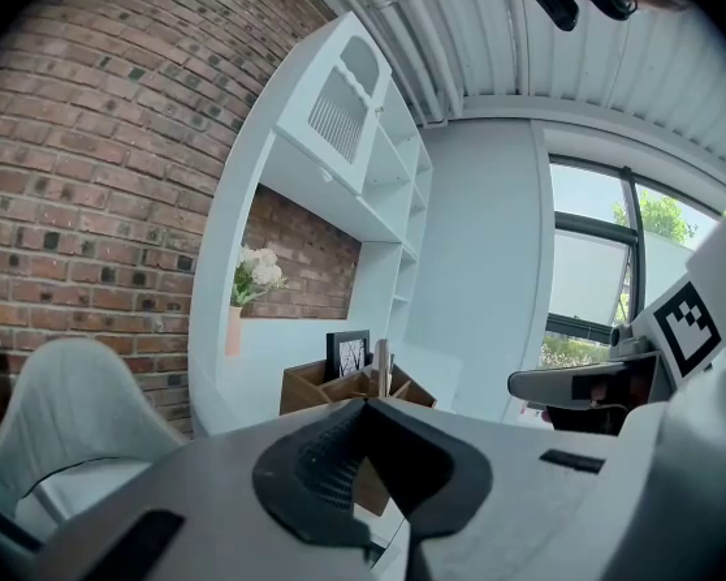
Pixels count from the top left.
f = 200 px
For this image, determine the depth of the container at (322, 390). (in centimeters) 19.3 cm
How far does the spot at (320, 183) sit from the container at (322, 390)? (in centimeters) 51.9 cm
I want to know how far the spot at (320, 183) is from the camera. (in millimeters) 507 mm
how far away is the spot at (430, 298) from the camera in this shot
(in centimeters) 131.6 cm
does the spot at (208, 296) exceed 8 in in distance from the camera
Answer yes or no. yes
